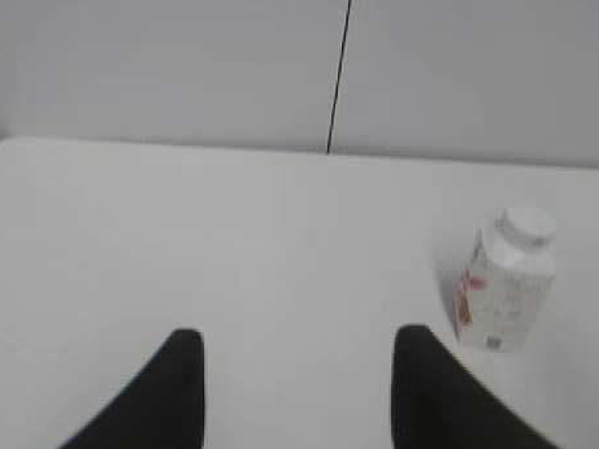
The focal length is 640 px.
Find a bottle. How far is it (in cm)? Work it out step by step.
Pixel: (504, 297)
Edges: (481, 345), (534, 207)
Apparent size = sqrt((534 - 481)^2 + (345 - 207)^2) = 148 px
Physical size: about 11.1 cm
Depth = focal length * physical size / apparent size = 640 * 11.1 / 148 = 48.0 cm
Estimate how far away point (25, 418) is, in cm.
41.0
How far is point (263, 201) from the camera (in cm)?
61.6
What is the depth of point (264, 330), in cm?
48.0
